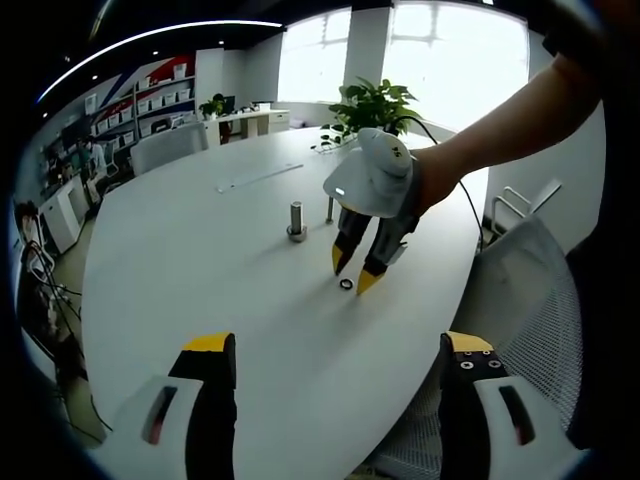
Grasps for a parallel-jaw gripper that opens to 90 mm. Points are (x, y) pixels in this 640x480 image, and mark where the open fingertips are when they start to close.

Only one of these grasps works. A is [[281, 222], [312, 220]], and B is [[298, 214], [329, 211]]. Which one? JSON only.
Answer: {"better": "A", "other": "finger_hits_object"}

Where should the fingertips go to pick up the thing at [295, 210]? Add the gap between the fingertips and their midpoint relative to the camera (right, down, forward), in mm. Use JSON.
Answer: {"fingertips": [[285, 222], [307, 218]], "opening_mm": 39, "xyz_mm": [-57, -40, 343]}

